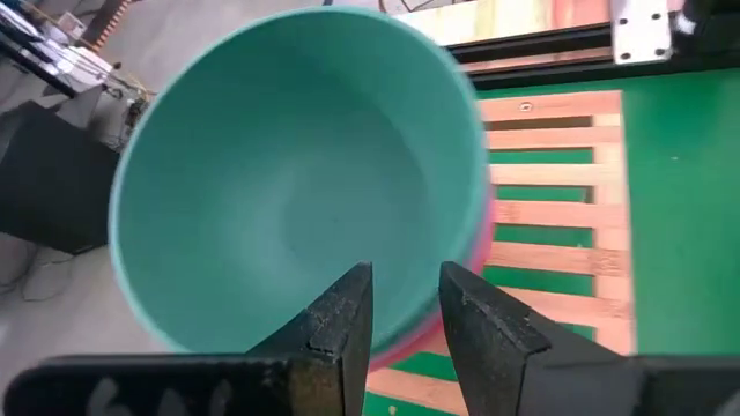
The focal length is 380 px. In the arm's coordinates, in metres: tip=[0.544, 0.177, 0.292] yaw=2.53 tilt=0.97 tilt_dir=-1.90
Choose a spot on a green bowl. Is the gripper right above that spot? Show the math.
Green bowl: at (302, 169)
Spot straight below the gripper: (507, 391)
Gap right in the image ≈ -0.061 m
Gap up in the image ≈ 0.078 m
Image right, in the arm's axes = (cos(yaw), sin(yaw)) = (cos(2.53), sin(2.53)) = (-0.819, 0.574)
Image up, in the arm's axes = (-sin(yaw), cos(yaw)) = (-0.574, -0.819)
Move = gap right × image right + gap up × image up = -0.061 × (-0.819, 0.574) + 0.078 × (-0.574, -0.819) = (0.005, -0.099) m
New position = tip + move = (0.544, 0.177) + (0.005, -0.099) = (0.549, 0.078) m
Distance to move = √(0.005² + (-0.099)²) = 0.099 m
Lined up (within 0.02 m)? 0.099 ≥ 0.02, so no
